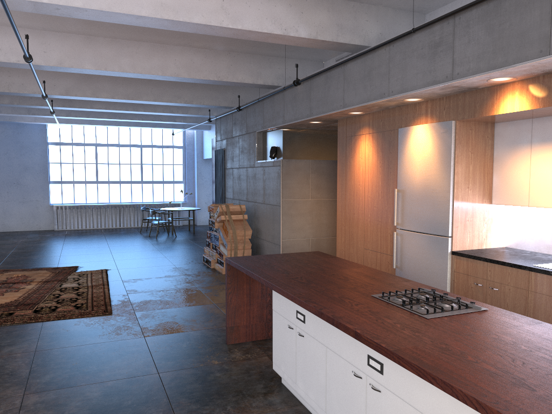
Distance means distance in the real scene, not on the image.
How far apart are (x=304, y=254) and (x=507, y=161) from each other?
7.95ft

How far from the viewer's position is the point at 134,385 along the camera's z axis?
13.8 ft

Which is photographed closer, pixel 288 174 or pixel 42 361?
pixel 42 361

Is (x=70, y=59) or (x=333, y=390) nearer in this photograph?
(x=333, y=390)

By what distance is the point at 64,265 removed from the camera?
32.4 ft

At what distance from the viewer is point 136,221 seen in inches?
681

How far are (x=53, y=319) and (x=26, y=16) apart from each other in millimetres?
4040

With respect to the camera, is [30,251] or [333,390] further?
[30,251]

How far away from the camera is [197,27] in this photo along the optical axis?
5239 millimetres

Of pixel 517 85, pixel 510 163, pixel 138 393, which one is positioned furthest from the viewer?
pixel 510 163

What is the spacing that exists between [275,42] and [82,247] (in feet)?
29.5

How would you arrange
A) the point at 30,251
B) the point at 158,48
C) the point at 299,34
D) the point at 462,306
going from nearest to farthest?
the point at 462,306
the point at 299,34
the point at 158,48
the point at 30,251

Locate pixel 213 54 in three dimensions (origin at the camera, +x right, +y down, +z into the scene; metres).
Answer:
(-1.39, -2.75, 8.05)

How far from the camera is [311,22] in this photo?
18.4 ft

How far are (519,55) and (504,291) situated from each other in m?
2.15

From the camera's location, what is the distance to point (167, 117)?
1424cm

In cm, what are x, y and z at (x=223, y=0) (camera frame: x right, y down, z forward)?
(-79, -235, 518)

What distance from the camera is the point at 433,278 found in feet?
17.6

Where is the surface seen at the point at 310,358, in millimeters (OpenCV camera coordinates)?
(105, 1061, 3583)

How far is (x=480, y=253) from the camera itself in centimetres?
503

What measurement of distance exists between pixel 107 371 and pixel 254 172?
5.58 m

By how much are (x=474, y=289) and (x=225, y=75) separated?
18.0 feet

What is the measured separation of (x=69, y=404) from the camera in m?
3.86
